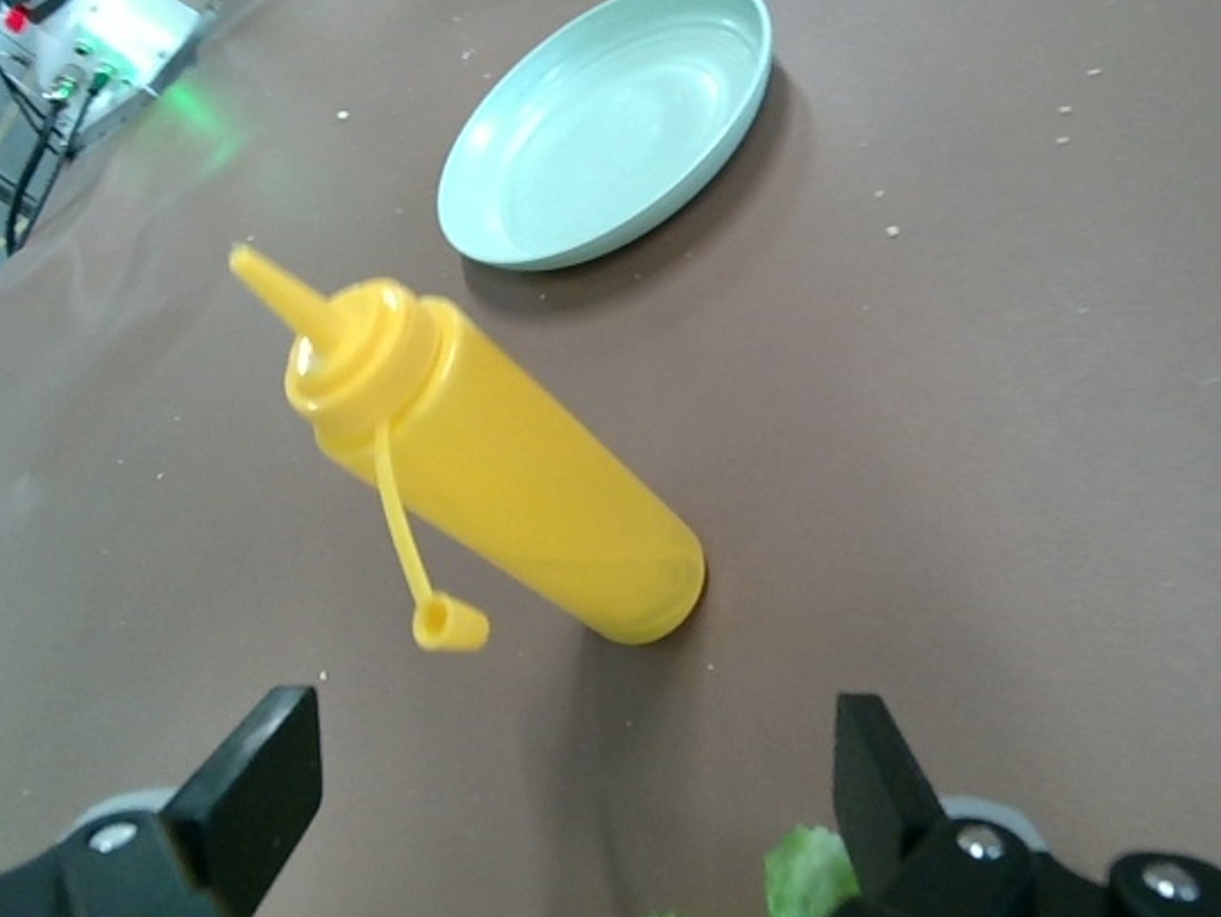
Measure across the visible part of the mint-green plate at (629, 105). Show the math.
Real span ≈ 19.4 cm
Edges: (458, 248), (764, 2)
Apparent span = √((764 - 458)² + (248 - 2)²) = 393 px
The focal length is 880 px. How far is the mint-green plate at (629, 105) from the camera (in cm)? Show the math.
Depth = focal length × real span / apparent span = 880 × 19.4 / 393 = 43.4 cm
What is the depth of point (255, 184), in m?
0.71
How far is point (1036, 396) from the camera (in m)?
0.28
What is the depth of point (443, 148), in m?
0.57
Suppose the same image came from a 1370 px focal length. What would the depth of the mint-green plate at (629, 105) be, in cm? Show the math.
Depth = focal length × real span / apparent span = 1370 × 19.4 / 393 = 67.6 cm
